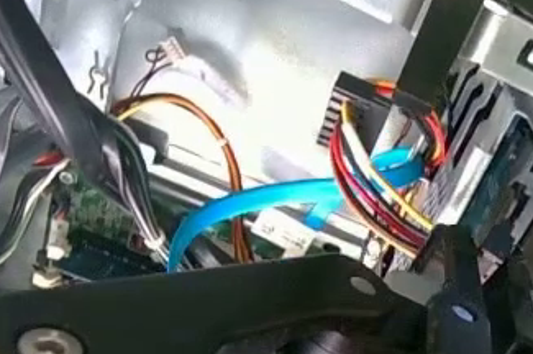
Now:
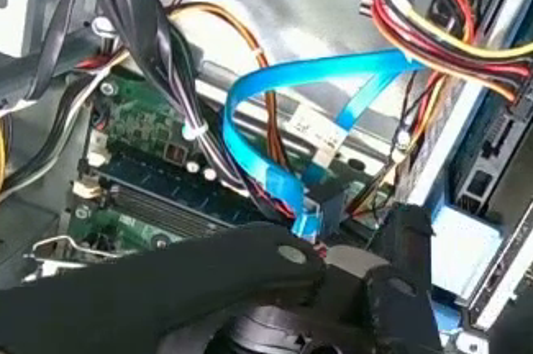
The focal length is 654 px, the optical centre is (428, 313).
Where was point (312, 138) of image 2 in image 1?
[278, 239]
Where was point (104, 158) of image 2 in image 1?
[63, 251]
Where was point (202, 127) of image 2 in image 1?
[159, 239]
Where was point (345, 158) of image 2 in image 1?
[319, 242]
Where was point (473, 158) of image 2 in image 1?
hidden
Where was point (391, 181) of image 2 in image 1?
hidden
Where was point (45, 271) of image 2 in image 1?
out of view
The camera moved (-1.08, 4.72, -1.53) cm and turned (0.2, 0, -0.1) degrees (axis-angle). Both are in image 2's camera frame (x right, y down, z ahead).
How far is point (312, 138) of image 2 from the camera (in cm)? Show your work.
In image 1: (278, 239)
Lens distortion: small
Without the rotation = (278, 239) rotated by (-0.2, 0, 0.1) degrees = (278, 241)
Disparity in y = 241 - 138 = 103 px
Pixels from centre = 241 - 313 = -72 px
Depth = (focal length * move down - pixels from centre * move ahead) / disparity = (654 * 4.72 - (-72) * (-1.53)) / 103 = (3086.88 - 110.16) / 103 = 2976.72 / 103 = 28.9 cm
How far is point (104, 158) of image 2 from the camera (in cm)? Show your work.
In image 1: (63, 251)
Lens distortion: small
Without the rotation = (63, 251) rotated by (-0.2, 0, 0.1) degrees = (63, 253)
Disparity in y = 253 - 158 = 95 px
Pixels from centre = 253 - 313 = -60 px
Depth = (focal length * move down - pixels from centre * move ahead) / disparity = (654 * 4.72 - (-60) * (-1.53)) / 95 = (3086.88 - 91.8) / 95 = 2995.08 / 95 = 31.5 cm
